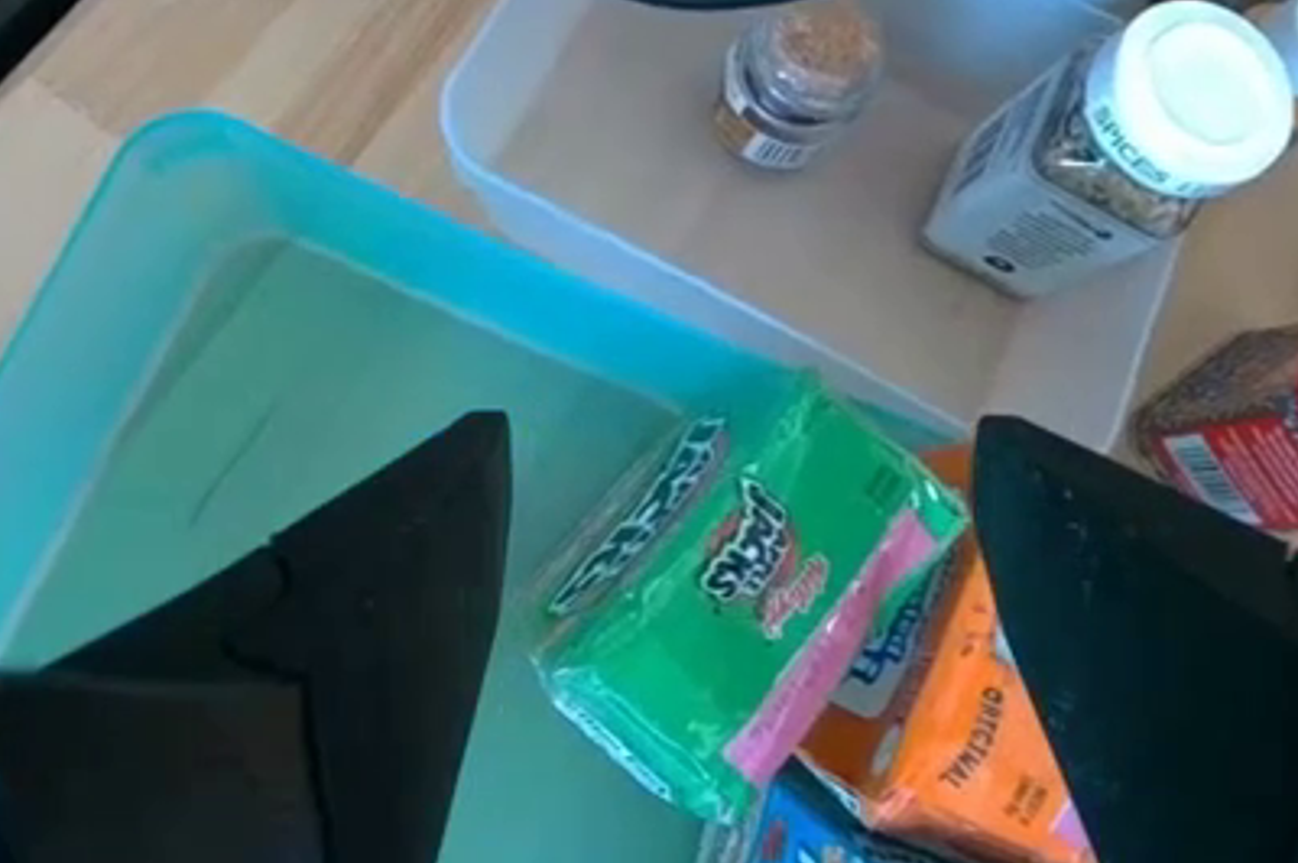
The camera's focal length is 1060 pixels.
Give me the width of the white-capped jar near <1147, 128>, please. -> 51 millimetres.
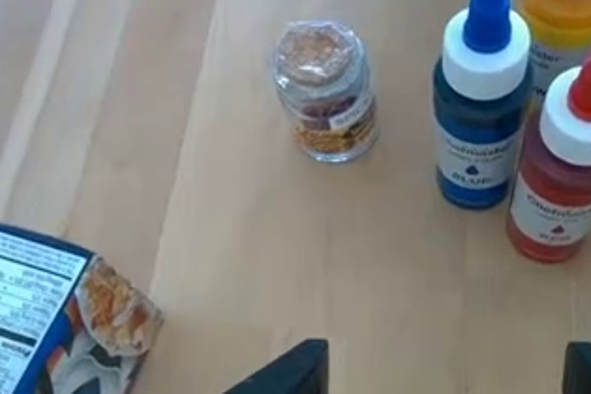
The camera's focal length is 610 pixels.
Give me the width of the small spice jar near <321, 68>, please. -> 36 millimetres.
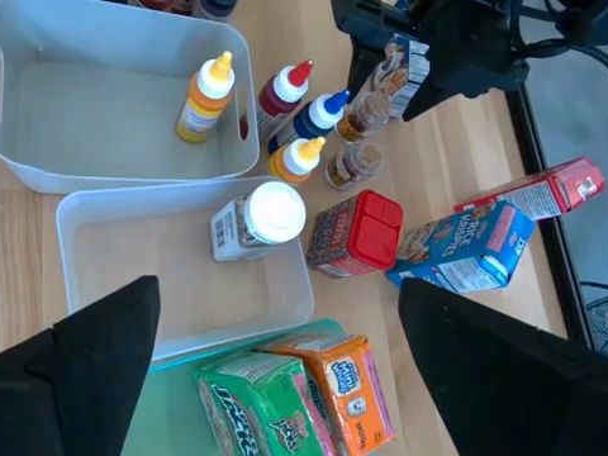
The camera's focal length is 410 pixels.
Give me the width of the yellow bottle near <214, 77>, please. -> 32 millimetres.
